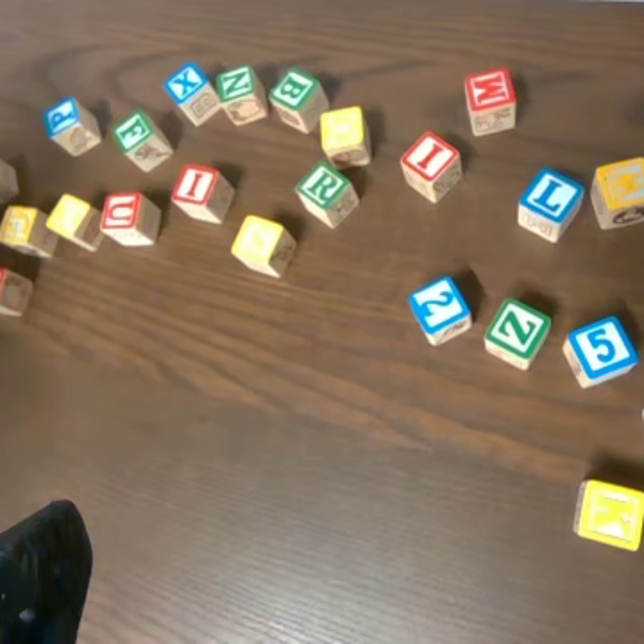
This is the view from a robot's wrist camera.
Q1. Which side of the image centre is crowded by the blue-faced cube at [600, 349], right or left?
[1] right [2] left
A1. 1

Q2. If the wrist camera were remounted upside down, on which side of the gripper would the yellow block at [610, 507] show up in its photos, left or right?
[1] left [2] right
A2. 1

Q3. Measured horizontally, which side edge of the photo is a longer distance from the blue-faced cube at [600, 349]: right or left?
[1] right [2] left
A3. 2

